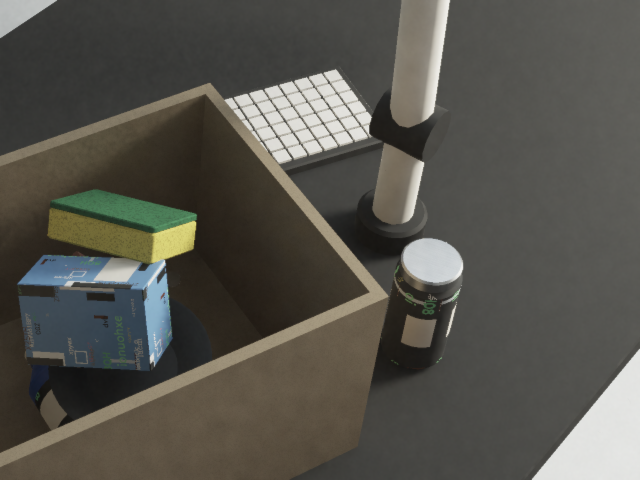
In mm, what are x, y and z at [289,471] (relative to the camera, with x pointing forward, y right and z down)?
(1517, -28, 213)

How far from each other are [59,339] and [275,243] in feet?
0.766

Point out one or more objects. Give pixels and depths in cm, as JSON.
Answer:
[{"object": "box", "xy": [95, 312], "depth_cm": 139.0}]

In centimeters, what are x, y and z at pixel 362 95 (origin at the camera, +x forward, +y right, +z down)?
(189.5, 4.9, -16.6)

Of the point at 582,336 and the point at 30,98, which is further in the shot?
the point at 30,98

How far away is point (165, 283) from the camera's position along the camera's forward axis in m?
1.431

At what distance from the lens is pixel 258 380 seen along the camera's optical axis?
1.372 meters

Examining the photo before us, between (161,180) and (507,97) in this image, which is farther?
(507,97)

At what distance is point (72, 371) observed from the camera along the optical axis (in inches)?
57.73

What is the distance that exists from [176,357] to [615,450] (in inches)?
56.24

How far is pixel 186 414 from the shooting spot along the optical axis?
134.4cm

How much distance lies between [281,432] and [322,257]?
0.522 ft

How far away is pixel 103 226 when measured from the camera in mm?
1430

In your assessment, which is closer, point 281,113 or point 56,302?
point 56,302

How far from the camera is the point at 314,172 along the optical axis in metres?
1.802

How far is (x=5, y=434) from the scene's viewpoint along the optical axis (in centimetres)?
152.5

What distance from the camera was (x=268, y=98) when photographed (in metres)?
1.854

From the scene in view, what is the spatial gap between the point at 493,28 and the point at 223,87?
13.91 inches
